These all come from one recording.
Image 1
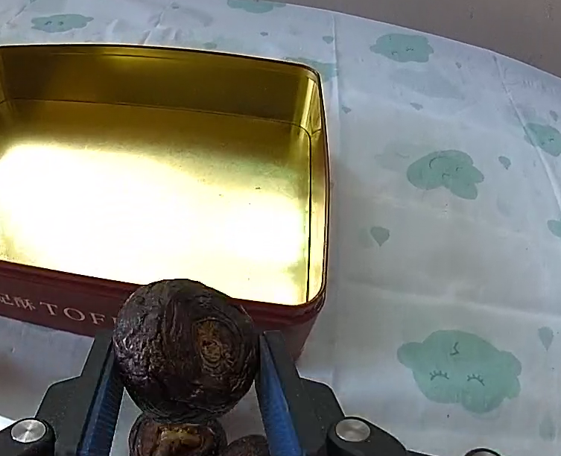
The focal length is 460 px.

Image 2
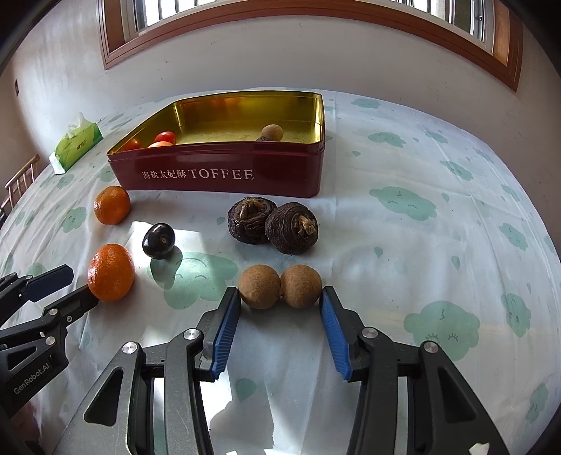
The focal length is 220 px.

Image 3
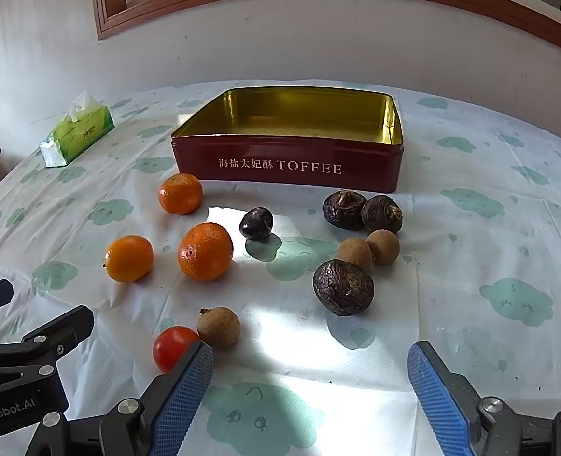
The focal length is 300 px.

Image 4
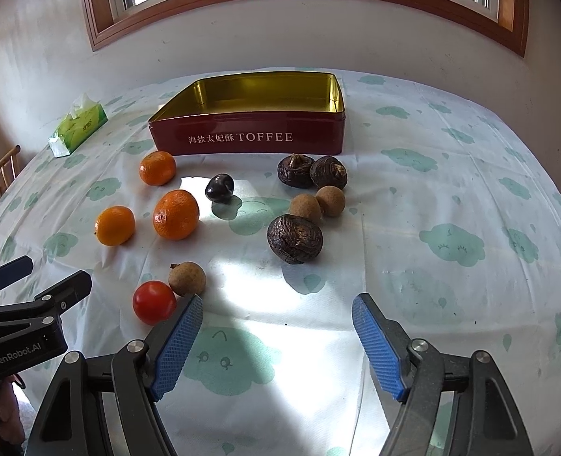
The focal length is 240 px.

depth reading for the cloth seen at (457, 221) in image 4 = 188 mm
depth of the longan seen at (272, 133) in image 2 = 229 mm
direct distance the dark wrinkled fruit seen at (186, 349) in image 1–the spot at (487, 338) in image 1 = 185 mm
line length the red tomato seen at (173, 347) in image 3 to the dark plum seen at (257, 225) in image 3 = 110 mm
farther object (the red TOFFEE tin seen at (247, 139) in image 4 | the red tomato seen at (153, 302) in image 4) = The red TOFFEE tin
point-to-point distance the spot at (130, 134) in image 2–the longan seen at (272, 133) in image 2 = 184 mm
